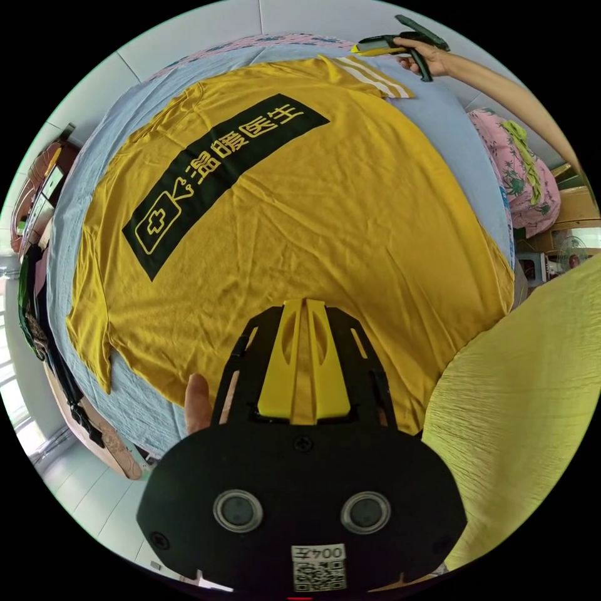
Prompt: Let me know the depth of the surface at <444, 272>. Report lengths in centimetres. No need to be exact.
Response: Approximately 21 cm.

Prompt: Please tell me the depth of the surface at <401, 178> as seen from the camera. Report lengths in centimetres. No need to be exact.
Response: Close to 19 cm.

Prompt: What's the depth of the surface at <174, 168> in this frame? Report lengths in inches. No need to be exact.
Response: Depth: 7 in.

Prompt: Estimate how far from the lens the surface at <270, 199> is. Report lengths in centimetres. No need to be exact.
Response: Maybe 20 cm.

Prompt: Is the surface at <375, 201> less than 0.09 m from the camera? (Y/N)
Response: N.

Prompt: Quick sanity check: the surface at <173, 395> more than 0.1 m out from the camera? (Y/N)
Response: Y.

